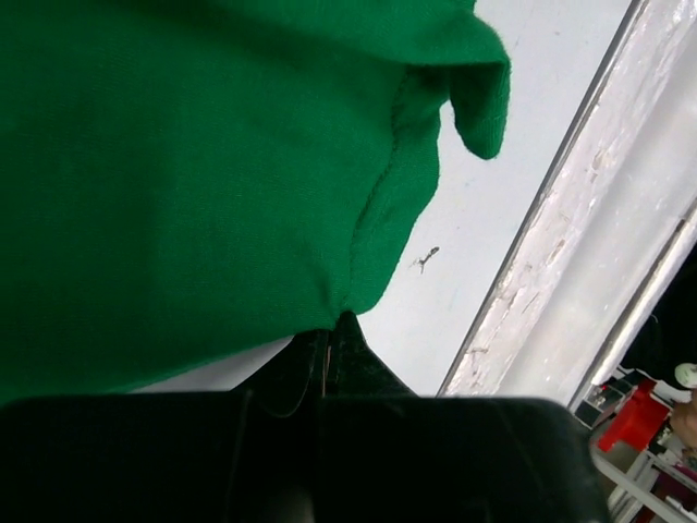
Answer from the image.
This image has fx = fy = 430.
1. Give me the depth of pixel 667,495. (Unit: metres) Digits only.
1.490
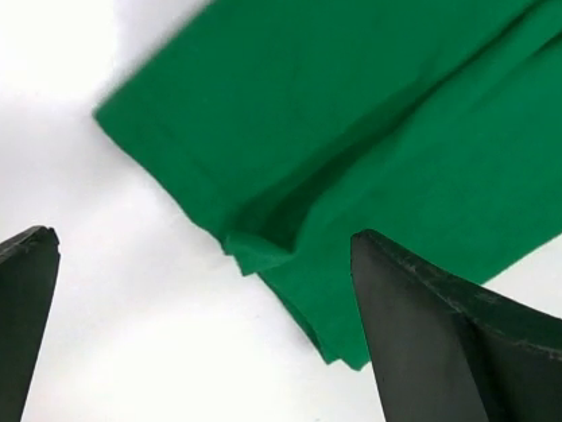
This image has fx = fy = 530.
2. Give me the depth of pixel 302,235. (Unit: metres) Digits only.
0.246
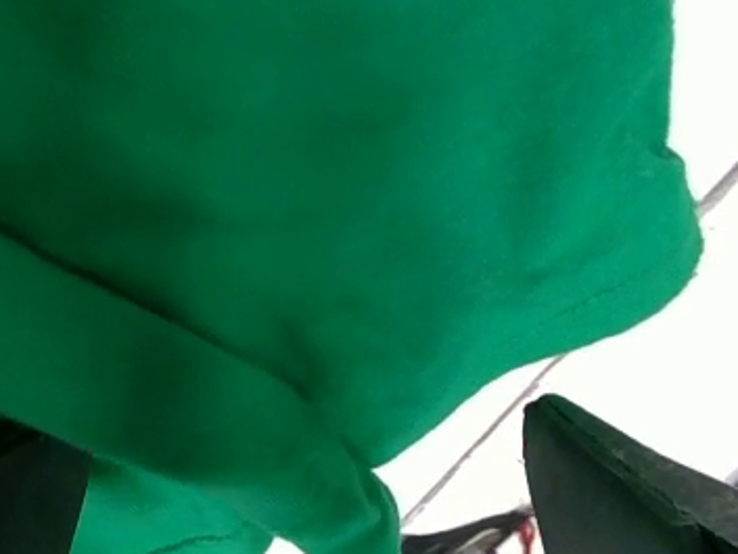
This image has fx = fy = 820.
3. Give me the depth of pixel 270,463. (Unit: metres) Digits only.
0.143
